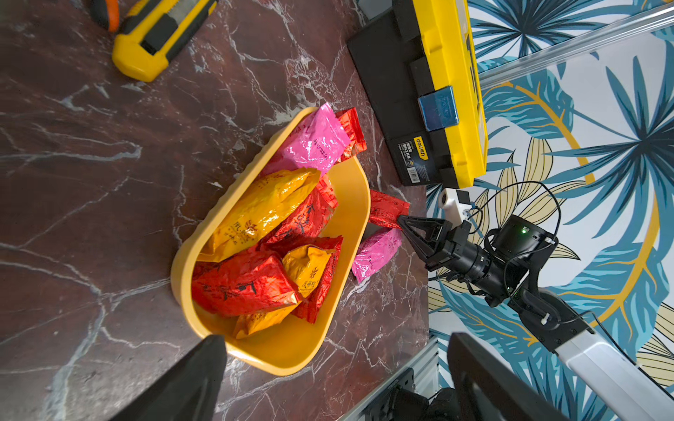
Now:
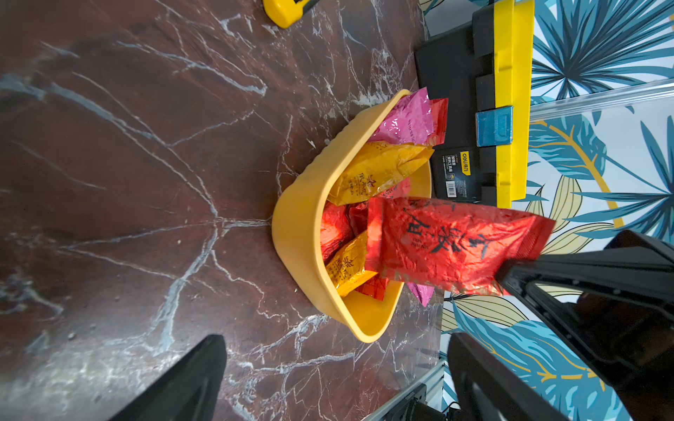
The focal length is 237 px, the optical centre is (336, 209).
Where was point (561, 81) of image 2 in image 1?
[519, 38]
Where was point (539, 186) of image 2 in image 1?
[510, 152]
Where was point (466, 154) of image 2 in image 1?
[419, 139]
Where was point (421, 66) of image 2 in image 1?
[355, 57]
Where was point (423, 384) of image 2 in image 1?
[410, 368]
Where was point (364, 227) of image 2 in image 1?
[283, 257]
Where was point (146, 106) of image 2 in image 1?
out of view
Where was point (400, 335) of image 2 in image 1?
[371, 332]
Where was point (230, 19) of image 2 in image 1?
[75, 94]
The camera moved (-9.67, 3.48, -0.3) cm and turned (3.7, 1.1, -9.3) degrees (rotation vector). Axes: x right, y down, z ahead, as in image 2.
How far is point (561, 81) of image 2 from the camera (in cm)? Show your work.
In image 1: (519, 38)
Lens distortion: small, but non-square pixels can throw off triangulation
Estimated depth ~ 64.0 cm
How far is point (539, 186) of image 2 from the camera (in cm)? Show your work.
In image 1: (510, 152)
Lens distortion: small
Corrected for the turn = (510, 152) rotated by (-3.7, -1.1, 9.3) degrees = (507, 196)
Shift in x = 507 - 539 = -32 px
Pixels from centre = 507 - 336 = 171 px
Depth = (focal length * move right - pixels from centre * move ahead) / shift = (237 * (-9.67) - 171 * (-0.3)) / (-32) = (-2291.79 - (-51.3)) / (-32) = -2240.49 / (-32) = 70.0 cm
